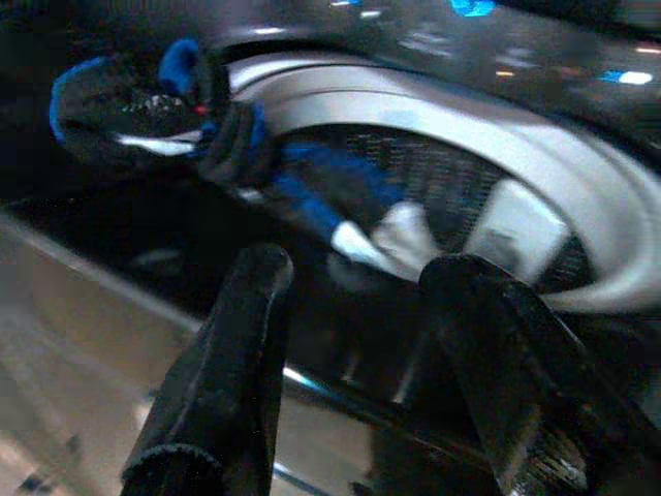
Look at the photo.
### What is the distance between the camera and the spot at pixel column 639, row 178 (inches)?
14.1 inches.

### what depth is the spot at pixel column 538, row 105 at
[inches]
15.4 inches.

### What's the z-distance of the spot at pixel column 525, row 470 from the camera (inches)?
2.5 inches.

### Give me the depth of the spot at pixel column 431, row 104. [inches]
18.3 inches.

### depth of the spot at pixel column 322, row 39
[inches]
17.7 inches.

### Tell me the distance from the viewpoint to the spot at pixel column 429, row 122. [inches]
19.3 inches.

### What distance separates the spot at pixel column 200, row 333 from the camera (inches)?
2.6 inches.

